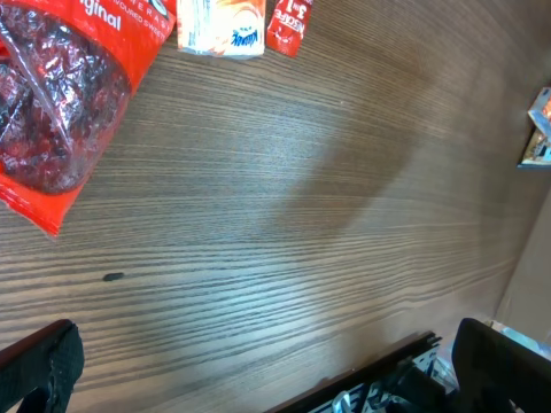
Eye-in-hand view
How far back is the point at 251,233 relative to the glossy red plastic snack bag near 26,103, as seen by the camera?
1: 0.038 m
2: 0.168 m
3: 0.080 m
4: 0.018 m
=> 2
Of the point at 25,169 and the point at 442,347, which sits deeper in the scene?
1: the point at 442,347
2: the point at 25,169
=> 1
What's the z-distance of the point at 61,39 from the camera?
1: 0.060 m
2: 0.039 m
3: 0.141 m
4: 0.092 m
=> 3
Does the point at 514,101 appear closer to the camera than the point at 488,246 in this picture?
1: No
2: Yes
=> 2
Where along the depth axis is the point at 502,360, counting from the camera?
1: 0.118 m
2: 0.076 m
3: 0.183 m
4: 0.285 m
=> 2
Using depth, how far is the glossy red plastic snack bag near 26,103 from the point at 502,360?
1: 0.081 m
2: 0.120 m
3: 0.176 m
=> 3
